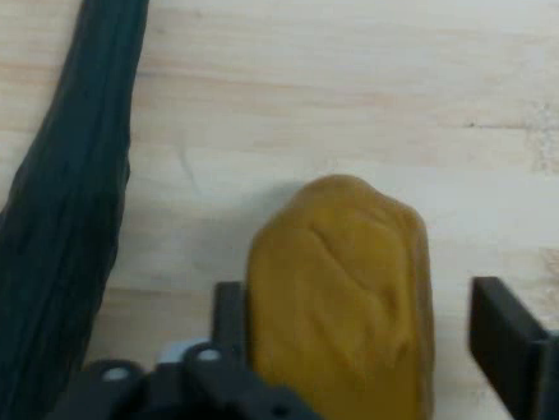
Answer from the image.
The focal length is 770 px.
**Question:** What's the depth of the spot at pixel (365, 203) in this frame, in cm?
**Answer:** Approx. 20.6 centimetres.

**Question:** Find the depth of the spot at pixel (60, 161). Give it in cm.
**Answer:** Approx. 22.6 centimetres.

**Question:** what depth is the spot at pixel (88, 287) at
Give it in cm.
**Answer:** Approx. 22.1 centimetres.

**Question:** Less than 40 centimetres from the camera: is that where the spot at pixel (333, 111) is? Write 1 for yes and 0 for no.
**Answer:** 1

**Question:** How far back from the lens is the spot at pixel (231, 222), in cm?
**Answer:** Approx. 25.1 centimetres.

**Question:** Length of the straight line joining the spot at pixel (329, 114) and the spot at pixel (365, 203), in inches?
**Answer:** Approx. 2.5 inches.

